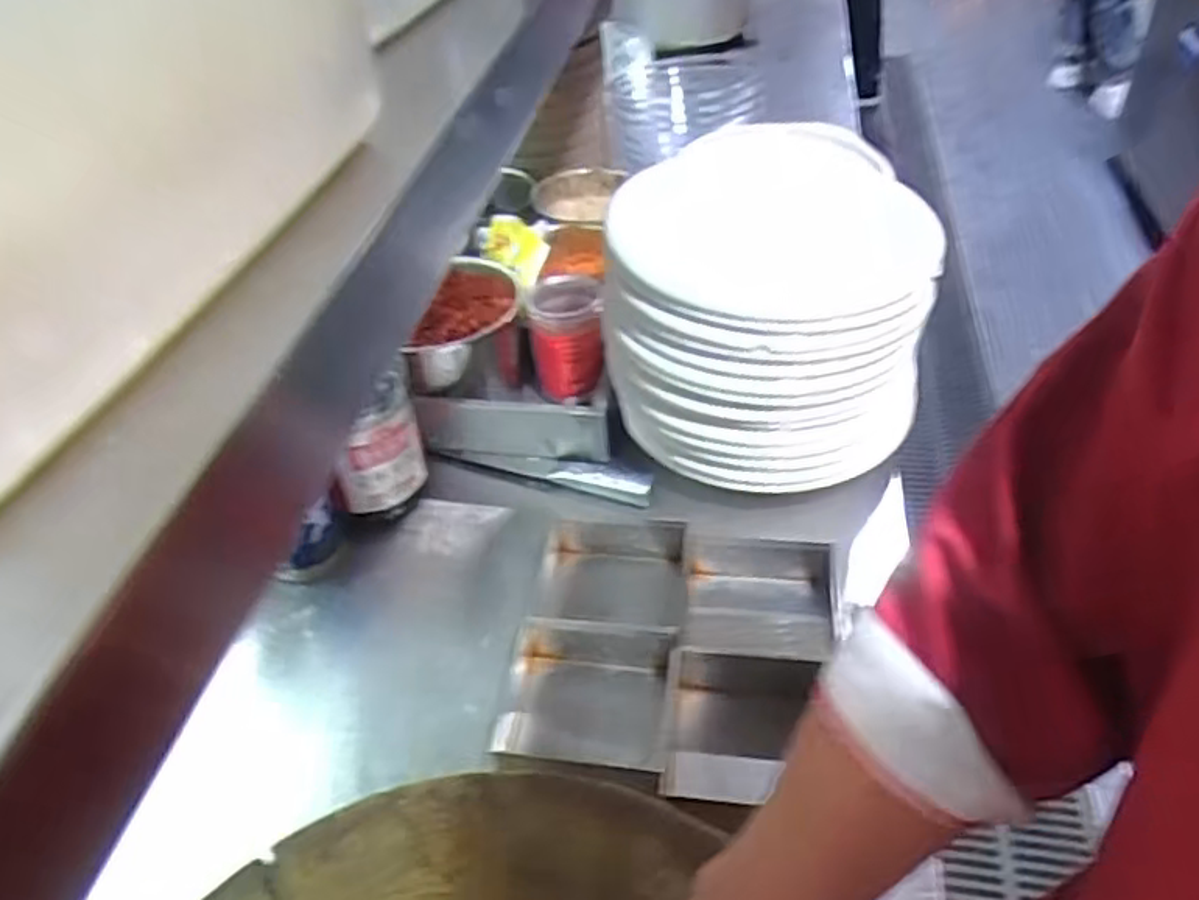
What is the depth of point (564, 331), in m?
0.960
